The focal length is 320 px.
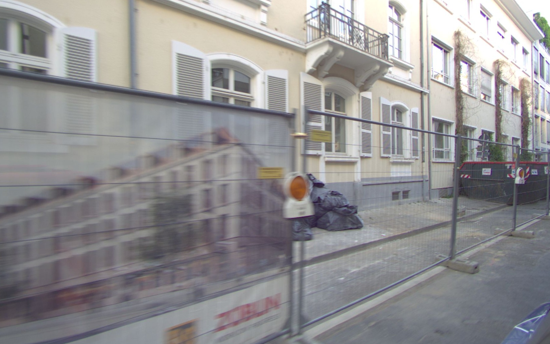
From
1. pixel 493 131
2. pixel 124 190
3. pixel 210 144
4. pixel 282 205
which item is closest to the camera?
pixel 124 190

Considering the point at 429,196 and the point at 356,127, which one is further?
the point at 429,196

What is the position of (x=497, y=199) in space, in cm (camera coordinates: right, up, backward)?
(1017, -123, -1455)

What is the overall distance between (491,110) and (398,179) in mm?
13243

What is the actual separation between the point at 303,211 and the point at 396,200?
20.9ft

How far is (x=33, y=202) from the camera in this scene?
1.51 m

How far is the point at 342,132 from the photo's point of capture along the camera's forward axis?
36.7 feet

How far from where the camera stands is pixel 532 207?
39.6ft

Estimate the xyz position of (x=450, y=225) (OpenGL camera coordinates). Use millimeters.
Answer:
(4920, -1450, -8907)

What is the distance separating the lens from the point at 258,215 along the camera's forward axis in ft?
22.8

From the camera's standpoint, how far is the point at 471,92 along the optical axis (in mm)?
18676

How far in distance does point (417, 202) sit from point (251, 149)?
40.2ft

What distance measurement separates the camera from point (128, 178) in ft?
5.82

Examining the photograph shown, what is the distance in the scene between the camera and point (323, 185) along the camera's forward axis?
29.0ft

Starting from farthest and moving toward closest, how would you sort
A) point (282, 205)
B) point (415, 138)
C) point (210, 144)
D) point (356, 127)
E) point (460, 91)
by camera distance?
point (460, 91) > point (415, 138) > point (356, 127) > point (282, 205) > point (210, 144)

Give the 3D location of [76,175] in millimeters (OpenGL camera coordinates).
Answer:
(-1043, -18, -1640)

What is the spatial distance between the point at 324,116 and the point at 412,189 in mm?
6233

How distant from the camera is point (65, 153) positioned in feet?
5.29

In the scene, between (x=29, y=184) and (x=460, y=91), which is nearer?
(x=29, y=184)

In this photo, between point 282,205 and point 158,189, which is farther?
point 282,205

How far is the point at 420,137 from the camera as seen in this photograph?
14.0m

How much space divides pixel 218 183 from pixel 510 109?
2864 centimetres

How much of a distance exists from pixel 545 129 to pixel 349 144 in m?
33.6
